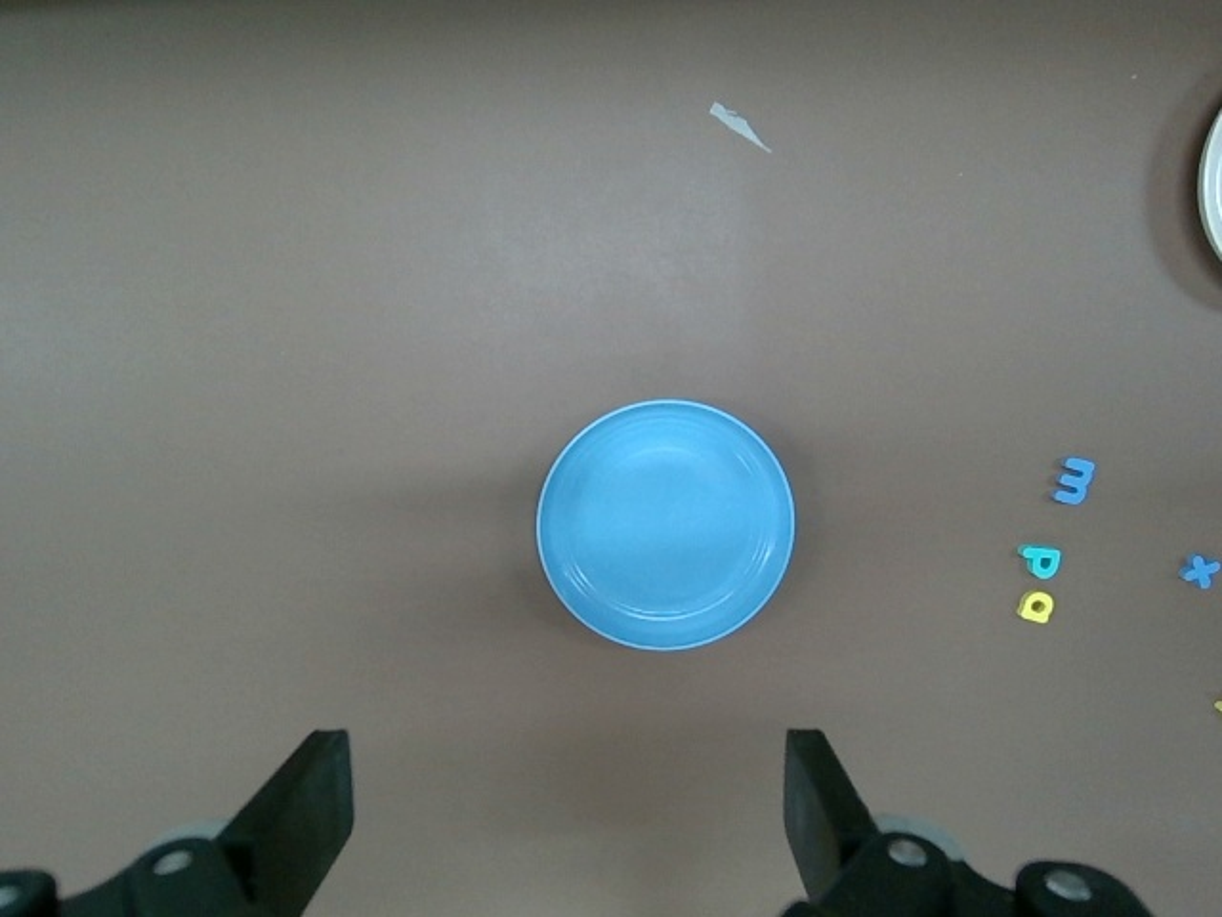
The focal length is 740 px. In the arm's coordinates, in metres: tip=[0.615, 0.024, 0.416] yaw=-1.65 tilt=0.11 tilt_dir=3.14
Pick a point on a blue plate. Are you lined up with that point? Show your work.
Blue plate: pixel (663, 533)
Going straight down, the gripper lands at: (598, 445)
Error right in the picture ≈ 0.050 m
Error up in the picture ≈ -0.072 m
Picture right, in the arm's axes = (cos(yaw), sin(yaw)) = (cos(-1.65), sin(-1.65)) = (-0.079, -0.997)
Picture up, in the arm's axes = (-sin(yaw), cos(yaw)) = (0.997, -0.079)
Move = error right × picture right + error up × picture up = 0.050 × (-0.079, -0.997) + (-0.072) × (0.997, -0.079) = (-0.076, -0.044) m
Goal = tip + move = (0.615, 0.024) + (-0.076, -0.044) = (0.539, -0.020) m
Distance to move = √((-0.076)² + (-0.044)²) = 0.088 m
Lined up (within 0.02 m)? 0.088 ≥ 0.02, so no
